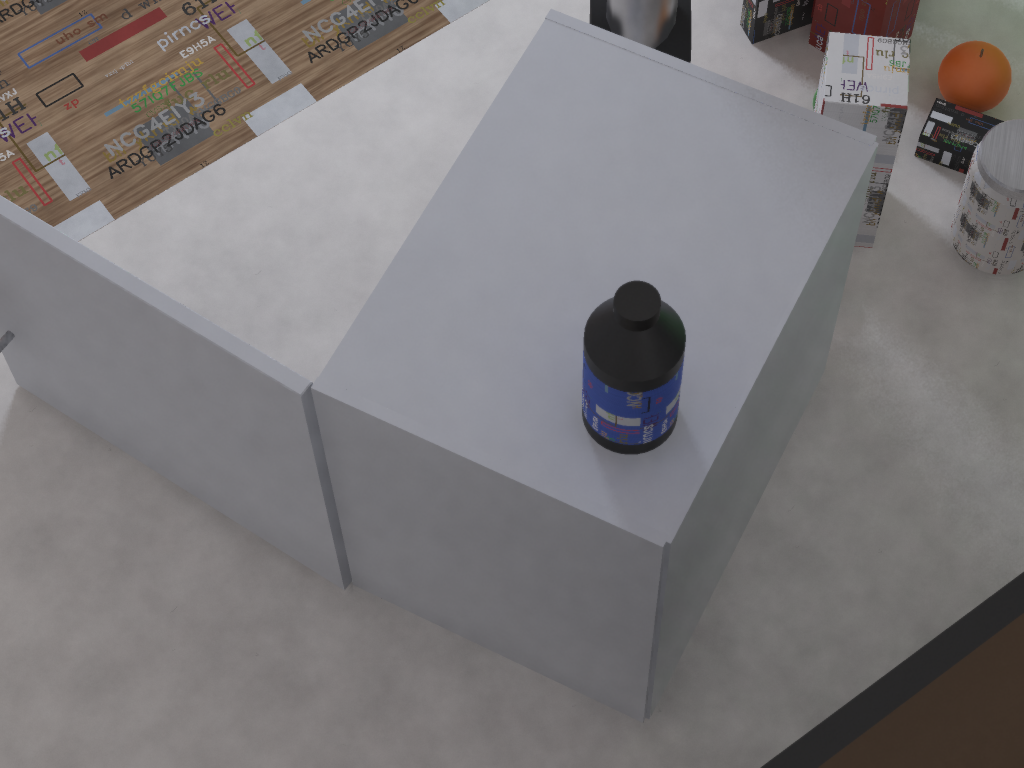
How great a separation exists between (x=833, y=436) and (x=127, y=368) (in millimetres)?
618

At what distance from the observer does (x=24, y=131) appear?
9.145ft

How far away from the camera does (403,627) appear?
1.732 m

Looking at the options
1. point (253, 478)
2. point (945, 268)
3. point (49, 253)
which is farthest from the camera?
point (945, 268)

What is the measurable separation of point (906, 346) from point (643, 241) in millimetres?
446

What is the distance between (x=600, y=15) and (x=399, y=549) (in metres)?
0.512

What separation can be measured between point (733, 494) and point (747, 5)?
23.86 inches

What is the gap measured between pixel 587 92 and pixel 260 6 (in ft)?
4.646

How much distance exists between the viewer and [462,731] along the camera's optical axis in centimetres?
168.7

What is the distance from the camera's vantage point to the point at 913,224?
6.287 feet

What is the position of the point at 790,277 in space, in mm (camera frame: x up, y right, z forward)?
(77, 200, 1481)

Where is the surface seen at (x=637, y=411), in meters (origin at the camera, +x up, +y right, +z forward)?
(-0.018, 0.083, 1.360)

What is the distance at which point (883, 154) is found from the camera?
1775 millimetres

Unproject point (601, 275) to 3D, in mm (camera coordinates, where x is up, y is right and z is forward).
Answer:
(78, 65, 1485)

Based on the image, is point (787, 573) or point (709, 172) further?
point (787, 573)

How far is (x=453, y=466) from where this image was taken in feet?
4.718

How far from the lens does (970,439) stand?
180.8cm

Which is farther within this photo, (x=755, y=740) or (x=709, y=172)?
(x=755, y=740)

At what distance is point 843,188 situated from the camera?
151.7cm

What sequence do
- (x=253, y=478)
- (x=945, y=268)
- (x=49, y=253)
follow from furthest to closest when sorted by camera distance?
(x=945, y=268) → (x=253, y=478) → (x=49, y=253)

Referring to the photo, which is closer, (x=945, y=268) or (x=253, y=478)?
(x=253, y=478)

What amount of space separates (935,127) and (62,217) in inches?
49.98

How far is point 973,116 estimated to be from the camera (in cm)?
193.0
